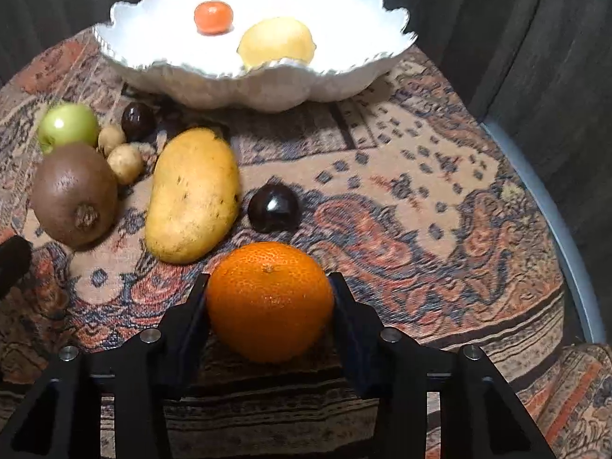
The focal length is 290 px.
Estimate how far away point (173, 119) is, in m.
0.210
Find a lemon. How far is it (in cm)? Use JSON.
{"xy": [277, 43], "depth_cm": 19.0}
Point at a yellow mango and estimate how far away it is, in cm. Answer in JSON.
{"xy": [193, 195], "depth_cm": 13.3}
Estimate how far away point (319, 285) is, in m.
0.095
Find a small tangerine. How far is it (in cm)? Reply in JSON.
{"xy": [212, 17], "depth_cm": 25.9}
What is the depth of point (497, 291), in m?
0.134
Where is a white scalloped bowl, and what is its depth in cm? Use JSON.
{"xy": [190, 78], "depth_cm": 14.5}
